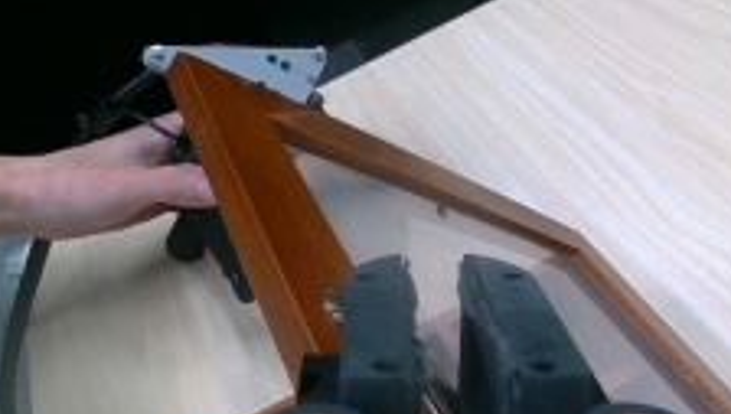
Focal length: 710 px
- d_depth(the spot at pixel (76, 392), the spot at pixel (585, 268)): 7.5 cm
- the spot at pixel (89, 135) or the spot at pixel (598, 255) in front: the spot at pixel (598, 255)
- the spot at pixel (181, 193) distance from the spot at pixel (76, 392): 15.0 cm
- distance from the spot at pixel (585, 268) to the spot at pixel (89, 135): 27.8 cm
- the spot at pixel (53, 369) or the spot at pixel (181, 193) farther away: the spot at pixel (53, 369)
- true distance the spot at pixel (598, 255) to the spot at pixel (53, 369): 32.5 cm
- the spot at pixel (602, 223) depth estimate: 38.7 cm
